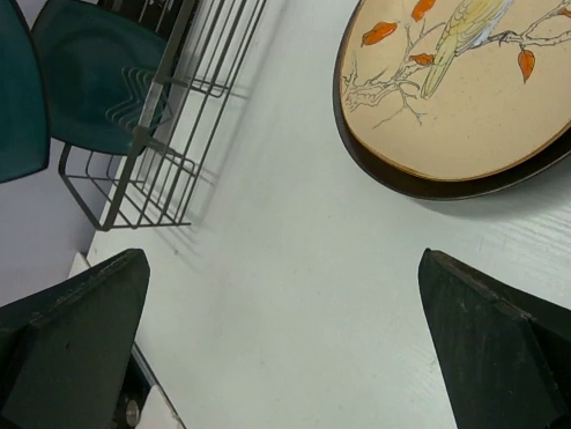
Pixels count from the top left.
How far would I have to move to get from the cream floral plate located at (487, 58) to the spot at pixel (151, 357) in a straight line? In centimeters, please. 48.6 centimeters.
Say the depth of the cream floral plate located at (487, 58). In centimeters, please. 28.9 centimeters.
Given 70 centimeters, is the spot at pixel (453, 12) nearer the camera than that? Yep.
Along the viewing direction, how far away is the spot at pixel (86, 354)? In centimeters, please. 10.5 centimeters.
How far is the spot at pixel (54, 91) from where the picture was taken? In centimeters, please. 56.8 centimeters.
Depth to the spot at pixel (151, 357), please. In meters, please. 0.561 meters.
